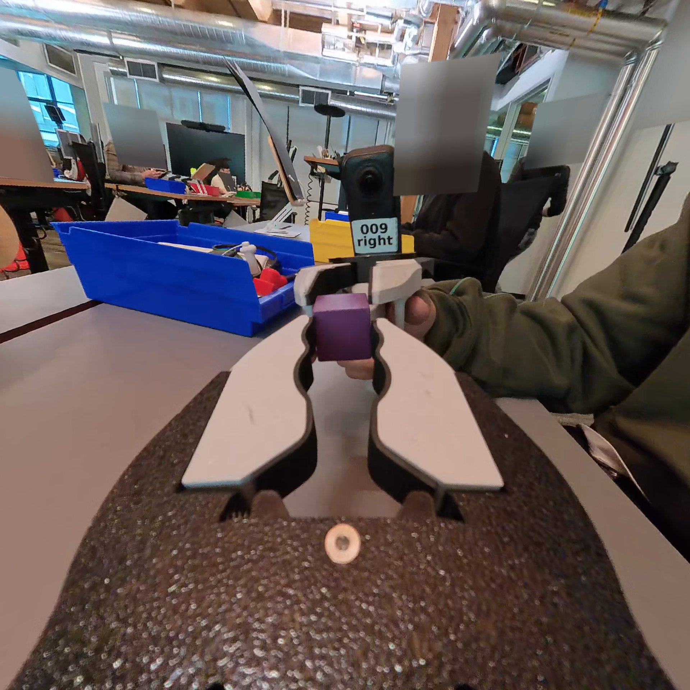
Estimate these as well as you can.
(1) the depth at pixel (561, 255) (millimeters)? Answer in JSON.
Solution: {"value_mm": 3335}
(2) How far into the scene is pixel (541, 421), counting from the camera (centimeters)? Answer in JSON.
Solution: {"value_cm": 29.5}
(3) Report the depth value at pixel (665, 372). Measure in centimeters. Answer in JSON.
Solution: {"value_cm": 25.6}
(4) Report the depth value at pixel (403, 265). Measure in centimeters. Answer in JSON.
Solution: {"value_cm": 16.0}
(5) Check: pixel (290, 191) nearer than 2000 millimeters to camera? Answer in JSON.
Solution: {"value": true}
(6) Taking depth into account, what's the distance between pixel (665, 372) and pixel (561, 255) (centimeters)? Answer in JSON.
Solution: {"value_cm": 393.2}
